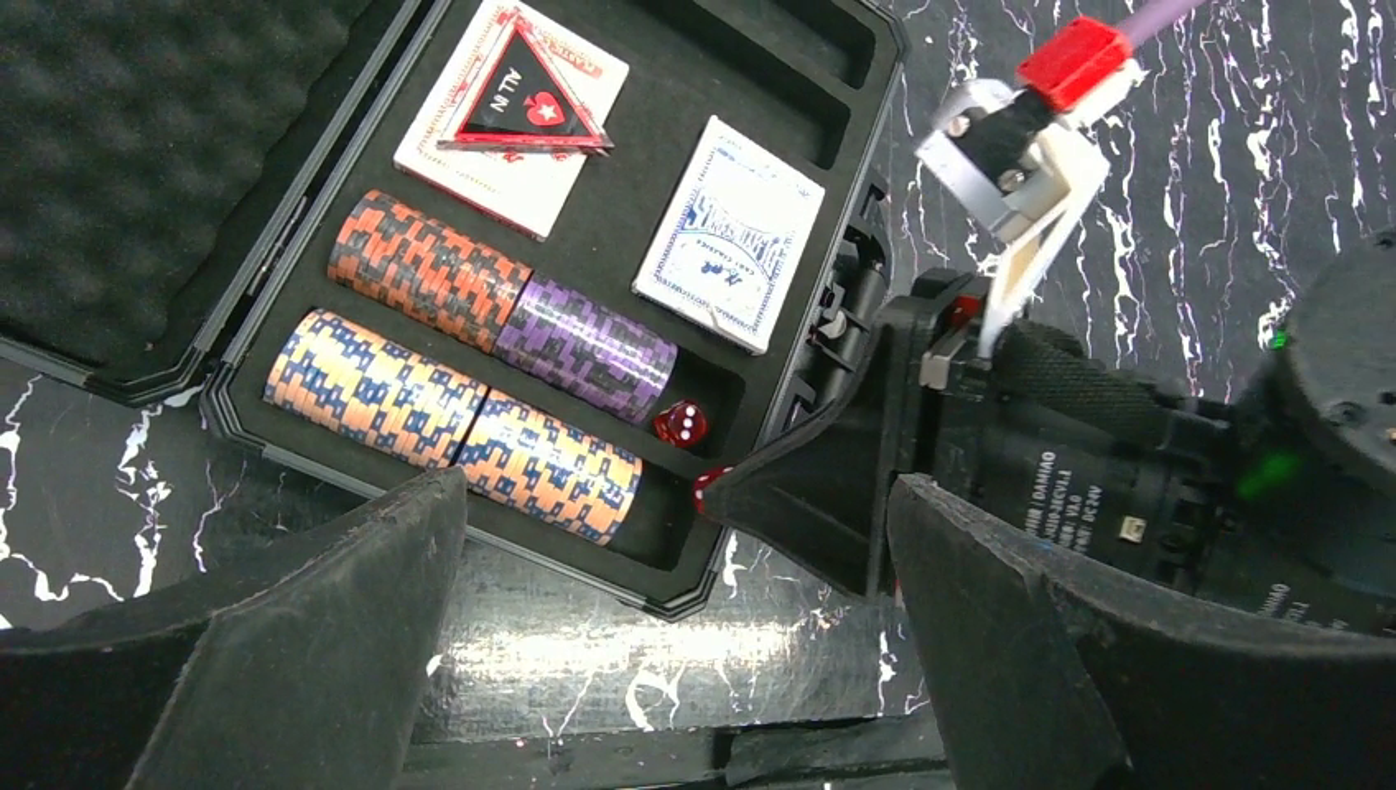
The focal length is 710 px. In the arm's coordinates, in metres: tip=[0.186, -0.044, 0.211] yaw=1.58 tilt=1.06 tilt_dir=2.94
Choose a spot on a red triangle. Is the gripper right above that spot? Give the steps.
Red triangle: pixel (524, 94)
Going straight down, the gripper lands at: (551, 494)
Offset right in the picture: about -0.018 m
Offset up in the picture: about 0.160 m
Picture right, in the arm's axes = (cos(yaw), sin(yaw)) = (cos(1.58), sin(1.58)) = (-0.009, 1.000)
Picture up, in the arm's axes = (-sin(yaw), cos(yaw)) = (-1.000, -0.009)
Move = offset right * picture right + offset up * picture up = -0.018 * (-0.009, 1.000) + 0.160 * (-1.000, -0.009) = (-0.160, -0.019) m
Goal = tip + move = (0.186, -0.044) + (-0.160, -0.019) = (0.026, -0.063) m
Distance to move = sqrt((-0.160)^2 + (-0.019)^2) = 0.161 m
Lined up (within 0.02 m)? 0.161 >= 0.02, so no
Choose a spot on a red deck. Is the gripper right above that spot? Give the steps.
Red deck: pixel (496, 165)
Going straight down, the gripper lands at: (551, 494)
Offset right in the picture: about -0.026 m
Offset up in the picture: about 0.132 m
Picture right, in the arm's axes = (cos(yaw), sin(yaw)) = (cos(1.58), sin(1.58)) = (-0.009, 1.000)
Picture up, in the arm's axes = (-sin(yaw), cos(yaw)) = (-1.000, -0.009)
Move = offset right * picture right + offset up * picture up = -0.026 * (-0.009, 1.000) + 0.132 * (-1.000, -0.009) = (-0.132, -0.027) m
Goal = tip + move = (0.186, -0.044) + (-0.132, -0.027) = (0.054, -0.071) m
Distance to move = sqrt((-0.132)^2 + (-0.027)^2) = 0.135 m
Lined up (within 0.02 m)? 0.135 >= 0.02, so no
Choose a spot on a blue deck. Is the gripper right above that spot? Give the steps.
Blue deck: pixel (733, 232)
Going straight down, the gripper lands at: (551, 494)
Offset right in the picture: about 0.078 m
Offset up in the picture: about 0.117 m
Picture right, in the arm's axes = (cos(yaw), sin(yaw)) = (cos(1.58), sin(1.58)) = (-0.009, 1.000)
Picture up, in the arm's axes = (-sin(yaw), cos(yaw)) = (-1.000, -0.009)
Move = offset right * picture right + offset up * picture up = 0.078 * (-0.009, 1.000) + 0.117 * (-1.000, -0.009) = (-0.118, 0.077) m
Goal = tip + move = (0.186, -0.044) + (-0.118, 0.077) = (0.068, 0.033) m
Distance to move = sqrt((-0.118)^2 + 0.077^2) = 0.141 m
Lined up (within 0.02 m)? 0.141 >= 0.02, so no
